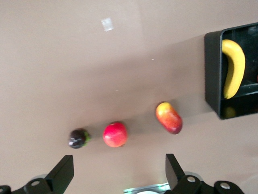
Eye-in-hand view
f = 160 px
Operator: In a straight line, how far is the box at <213, 72> from the fingertips?
A) 132 mm
B) 389 mm
C) 227 mm
Robot: B
